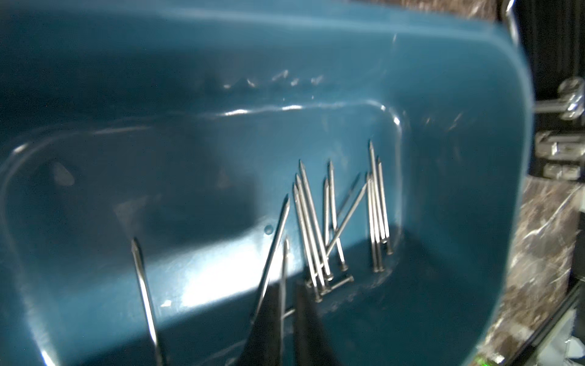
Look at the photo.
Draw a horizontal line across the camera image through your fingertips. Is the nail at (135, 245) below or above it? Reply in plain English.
In the camera image, the nail at (135, 245) is above the fingertips.

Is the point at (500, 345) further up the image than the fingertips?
No.

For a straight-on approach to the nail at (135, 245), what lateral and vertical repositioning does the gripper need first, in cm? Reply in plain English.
Before approaching the nail at (135, 245), the arm must first move 7.2 cm left and 1.7 cm up.

